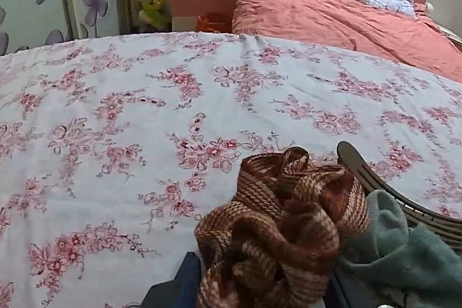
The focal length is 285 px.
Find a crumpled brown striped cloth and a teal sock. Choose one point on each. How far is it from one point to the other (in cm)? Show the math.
Crumpled brown striped cloth: pixel (276, 245), depth ≈ 9.4 cm
Teal sock: pixel (411, 259), depth ≈ 10.8 cm
Difference across the image ≈ 6.0 cm
Depth difference = 10.8 − 9.4 = 1.4 cm
Total distance = √(difference across the image² + depth difference²) = √(6.0² + 1.4²) = 6.2 cm
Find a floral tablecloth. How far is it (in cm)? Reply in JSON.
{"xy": [77, 148], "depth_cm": 16.4}
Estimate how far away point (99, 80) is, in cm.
21.6
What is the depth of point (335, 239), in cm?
9.2
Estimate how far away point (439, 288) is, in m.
0.10
